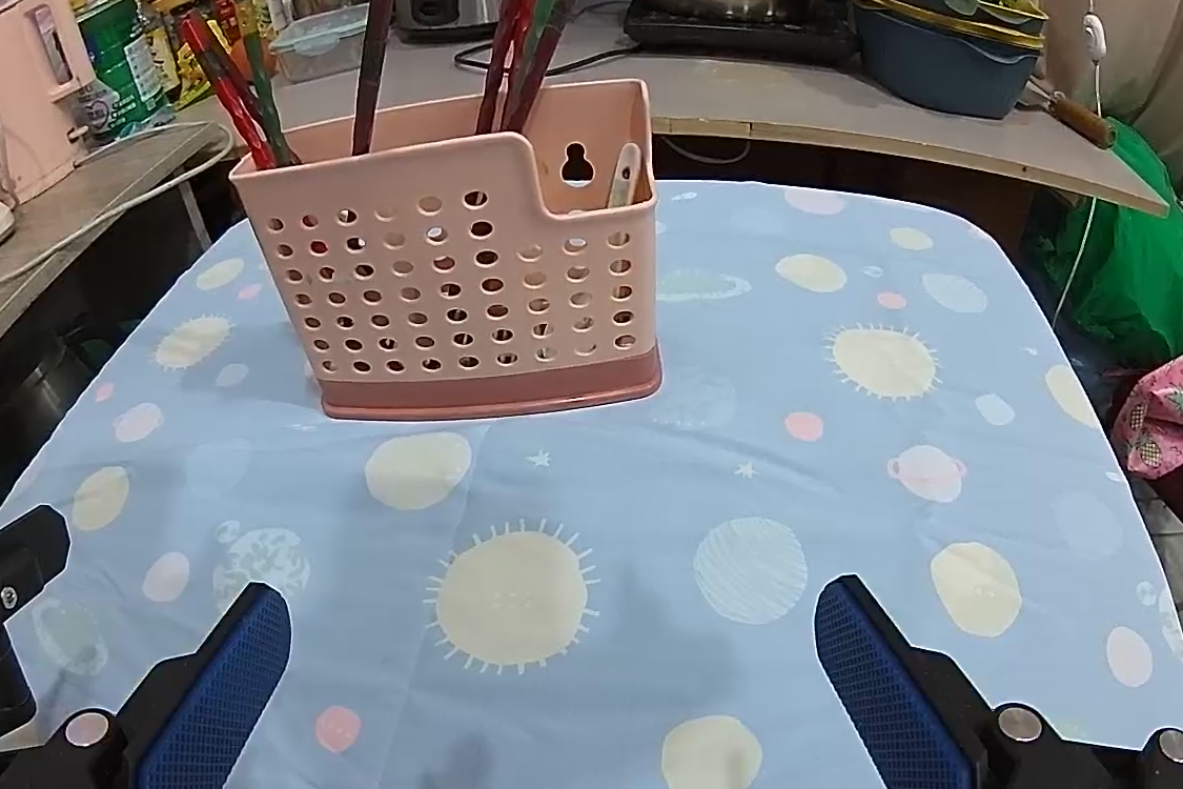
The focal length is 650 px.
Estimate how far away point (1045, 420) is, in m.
0.290
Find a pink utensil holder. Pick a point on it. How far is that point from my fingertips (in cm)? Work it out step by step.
Where the fingertips would meet: at (559, 587), depth ≈ 12.9 cm
Pink utensil holder: at (462, 276), depth ≈ 28.0 cm
Ahead = object depth - fingertip depth = 28.0 - 12.9 = 15.1 cm
Right of the fingertips ≈ -4.2 cm
Down from the fingertips ≈ -9.4 cm
Distance = sqrt(ahead^2 + right^2 + down^2) = sqrt(15.1^2 + (-4.2)^2 + (-9.4)^2) = 18.3 cm
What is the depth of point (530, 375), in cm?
32.2
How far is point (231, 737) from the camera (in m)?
0.075
